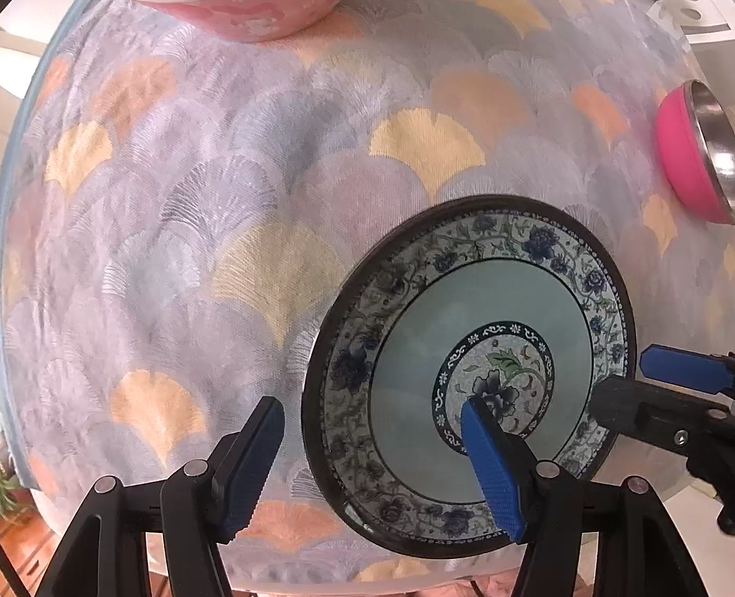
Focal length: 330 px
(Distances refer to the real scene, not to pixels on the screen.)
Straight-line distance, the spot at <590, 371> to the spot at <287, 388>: 144 mm.
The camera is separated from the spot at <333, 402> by 112 mm.
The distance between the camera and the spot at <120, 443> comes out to 121 mm.
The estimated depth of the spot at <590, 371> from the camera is 136 mm.
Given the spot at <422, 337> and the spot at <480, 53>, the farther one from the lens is the spot at <480, 53>.
